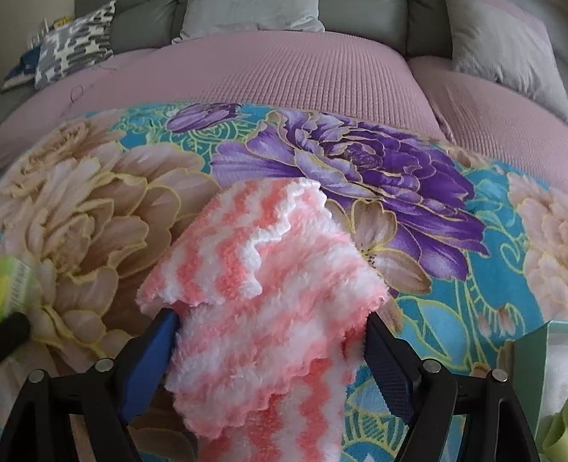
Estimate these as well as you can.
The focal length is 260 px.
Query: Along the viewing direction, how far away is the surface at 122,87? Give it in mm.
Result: 366 mm.
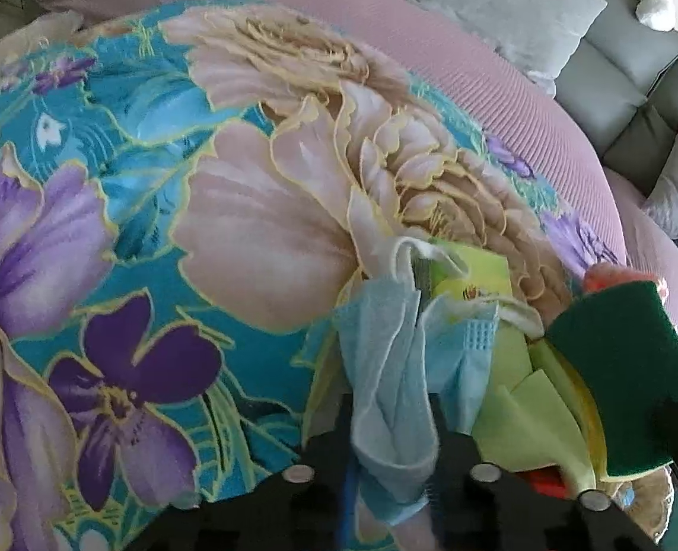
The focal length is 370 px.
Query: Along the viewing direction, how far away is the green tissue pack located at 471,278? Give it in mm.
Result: 161 mm.
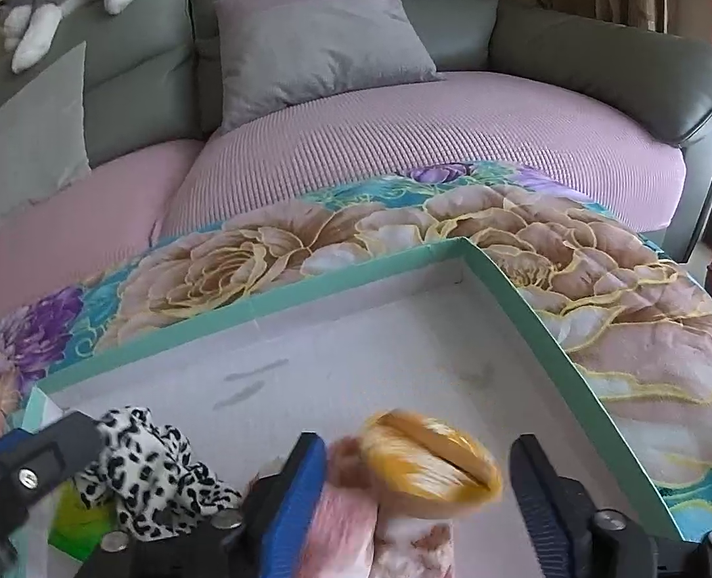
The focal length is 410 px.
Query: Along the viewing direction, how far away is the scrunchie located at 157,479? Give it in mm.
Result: 123 mm.
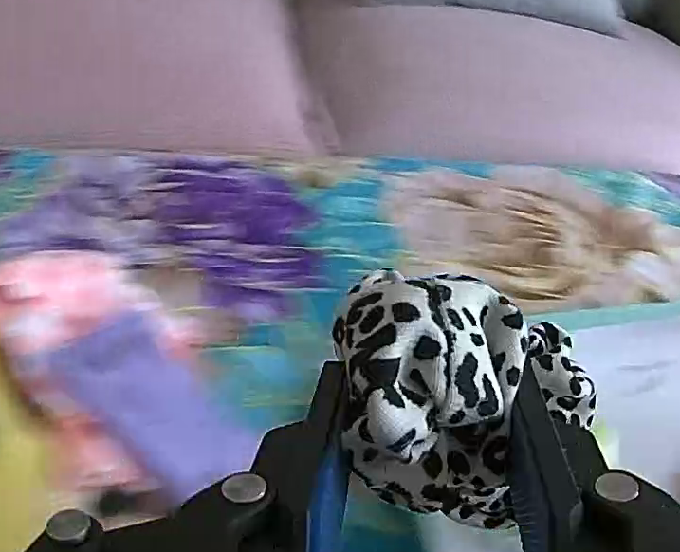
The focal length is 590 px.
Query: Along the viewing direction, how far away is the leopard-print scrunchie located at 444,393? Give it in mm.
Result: 100 mm.
